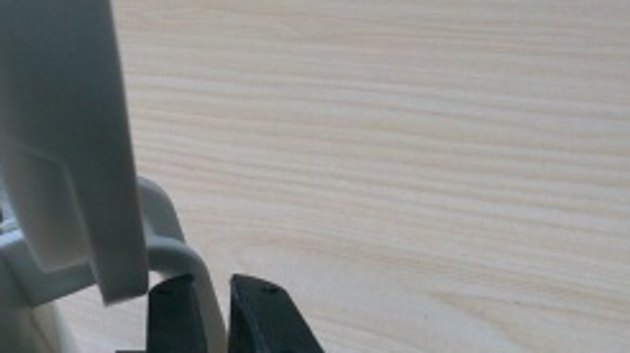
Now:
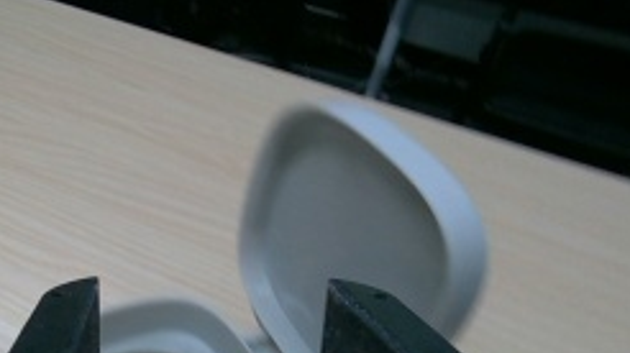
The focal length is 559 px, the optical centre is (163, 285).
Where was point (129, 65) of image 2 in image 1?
out of view
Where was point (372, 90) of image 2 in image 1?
out of view
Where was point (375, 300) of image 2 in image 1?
on the gripper
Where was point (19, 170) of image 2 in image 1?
out of view
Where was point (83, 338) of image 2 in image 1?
on the gripper
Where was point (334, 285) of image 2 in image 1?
on the gripper
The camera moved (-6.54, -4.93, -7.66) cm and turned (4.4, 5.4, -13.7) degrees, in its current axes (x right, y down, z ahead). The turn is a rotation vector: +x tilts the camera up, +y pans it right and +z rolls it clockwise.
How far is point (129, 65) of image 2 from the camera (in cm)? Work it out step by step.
Match in image 1: out of view, so can't triangulate
Depth ≈ 53.5 cm
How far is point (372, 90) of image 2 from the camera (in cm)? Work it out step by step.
Match in image 1: out of view, so can't triangulate
Depth ≈ 163.9 cm
